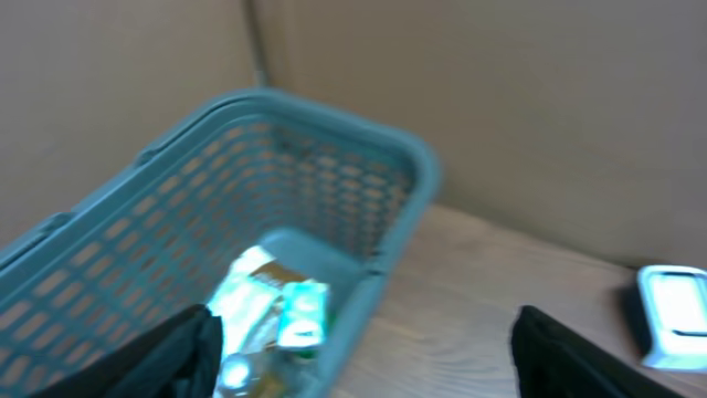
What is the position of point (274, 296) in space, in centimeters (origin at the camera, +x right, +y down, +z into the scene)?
(-11.3, 13.7, 50.5)

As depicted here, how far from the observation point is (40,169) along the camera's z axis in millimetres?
461

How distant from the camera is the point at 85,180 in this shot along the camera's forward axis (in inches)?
20.39

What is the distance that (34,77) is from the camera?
424 millimetres

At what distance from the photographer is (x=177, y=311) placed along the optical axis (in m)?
0.487

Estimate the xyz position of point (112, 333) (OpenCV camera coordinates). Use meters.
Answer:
(-0.278, 0.153, 0.407)

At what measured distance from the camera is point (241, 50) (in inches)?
27.65

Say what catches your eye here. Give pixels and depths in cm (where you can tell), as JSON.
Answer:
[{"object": "white box", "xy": [673, 316], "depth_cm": 47.4}, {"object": "teal mesh basket", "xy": [365, 156]}, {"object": "brown wall", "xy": [531, 98], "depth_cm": 50.1}]

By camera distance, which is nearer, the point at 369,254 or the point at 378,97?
the point at 369,254

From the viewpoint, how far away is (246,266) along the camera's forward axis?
566 mm

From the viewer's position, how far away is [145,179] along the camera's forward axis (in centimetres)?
37.6

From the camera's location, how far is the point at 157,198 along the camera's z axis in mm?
406

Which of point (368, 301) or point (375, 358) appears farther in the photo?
point (375, 358)

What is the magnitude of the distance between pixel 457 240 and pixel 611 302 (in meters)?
0.254

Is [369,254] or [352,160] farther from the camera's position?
[369,254]

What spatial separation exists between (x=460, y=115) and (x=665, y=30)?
0.851ft

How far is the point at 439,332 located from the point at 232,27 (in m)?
0.639

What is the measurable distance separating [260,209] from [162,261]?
17.1 centimetres
